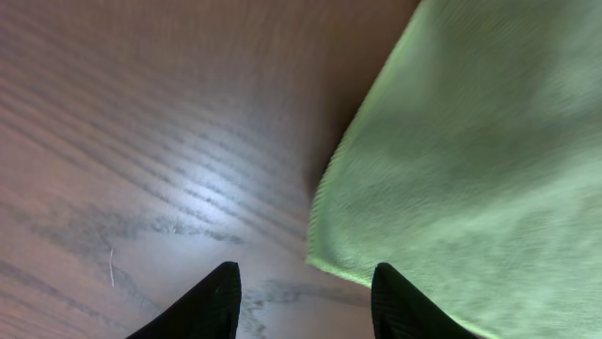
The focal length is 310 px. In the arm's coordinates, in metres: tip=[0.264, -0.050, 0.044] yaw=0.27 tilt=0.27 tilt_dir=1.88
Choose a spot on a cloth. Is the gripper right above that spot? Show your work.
Cloth: pixel (458, 196)
Spot straight below the gripper: (302, 216)
Gap right in the image ~ 0.075 m
Gap up in the image ~ 0.012 m
Image right, in the arm's axes = (cos(yaw), sin(yaw)) = (cos(0.27), sin(0.27)) = (0.964, 0.267)
Image up, in the arm's axes = (-sin(yaw), cos(yaw)) = (-0.267, 0.964)
Move = gap right * image right + gap up * image up = 0.075 * (0.964, 0.267) + 0.012 * (-0.267, 0.964) = (0.069, 0.032) m
Goal = tip + move = (0.264, -0.050) + (0.069, 0.032) = (0.333, -0.018) m
Length of the move = sqrt(0.069**2 + 0.032**2) = 0.076 m
Lined up (within 0.02 m)? 0.076 >= 0.02, so no
